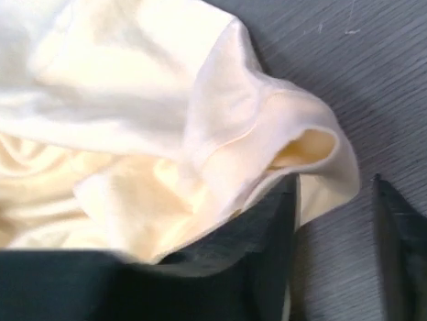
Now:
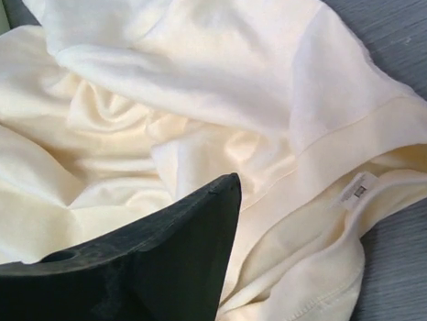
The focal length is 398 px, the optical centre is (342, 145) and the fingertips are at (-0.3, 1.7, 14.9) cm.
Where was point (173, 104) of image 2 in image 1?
[76, 140]
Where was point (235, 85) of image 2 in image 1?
[142, 109]
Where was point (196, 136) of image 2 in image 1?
[117, 165]
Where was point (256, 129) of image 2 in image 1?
[161, 153]
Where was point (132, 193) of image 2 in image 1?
[66, 236]
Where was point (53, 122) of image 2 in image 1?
out of view
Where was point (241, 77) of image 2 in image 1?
[150, 99]
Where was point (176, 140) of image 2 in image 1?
[97, 174]
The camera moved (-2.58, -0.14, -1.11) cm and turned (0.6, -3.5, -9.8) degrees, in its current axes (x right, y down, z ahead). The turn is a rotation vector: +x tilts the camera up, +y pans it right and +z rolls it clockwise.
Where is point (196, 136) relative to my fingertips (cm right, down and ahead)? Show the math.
In image 1: (117, 165)
Lens distortion: small
Without the rotation = (117, 165) rotated by (-0.6, 3.5, 9.8) degrees = (147, 133)
Shift in x = 147 - 196 = -49 px
Pixels from centre = 147 - 342 = -195 px
Depth = (focal length × move right - pixels from centre × move ahead) / shift = (398 × (-2.58) - (-195) × (-1.11)) / (-49) = (-1026.84 - 216.45) / (-49) = -1243.29 / (-49) = 25.4 cm
Right of the camera = (x - centre x) × depth / focal length = (196 - 342) × 25.4 / 398 = -9.3 cm
Down from the camera = (y - centre y) × depth / focal length = (136 - 145) × 25.4 / 398 = -0.6 cm
From the fingertips = (right, down, depth) - fingertips = (-9.3, -0.6, 25.4) - (-0.3, 1.7, 14.9) = (-9.0, -2.3, 10.5) cm
Between the fingers? no
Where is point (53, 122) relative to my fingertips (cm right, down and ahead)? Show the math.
In image 1: out of view, so can't triangulate
Estimated depth ≈ 29.9 cm
Right of the camera ≈ -22.0 cm
Down from the camera ≈ -1.7 cm
From the fingertips = (right, down, depth) - fingertips = (-22.0, -1.7, 29.9) - (-0.3, 1.7, 14.9) = (-21.7, -3.4, 15.0) cm
Between the fingers? no
